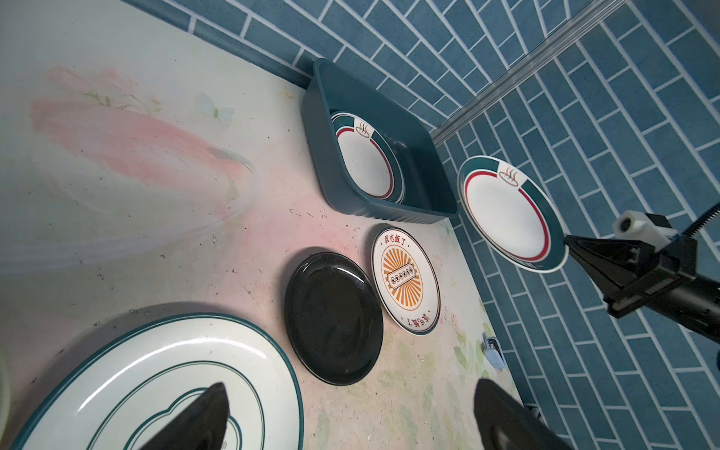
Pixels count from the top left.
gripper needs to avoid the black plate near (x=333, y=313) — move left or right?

Right

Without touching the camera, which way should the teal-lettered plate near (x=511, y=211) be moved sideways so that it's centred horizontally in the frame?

Left

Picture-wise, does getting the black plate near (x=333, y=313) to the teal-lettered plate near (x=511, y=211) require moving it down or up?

Up

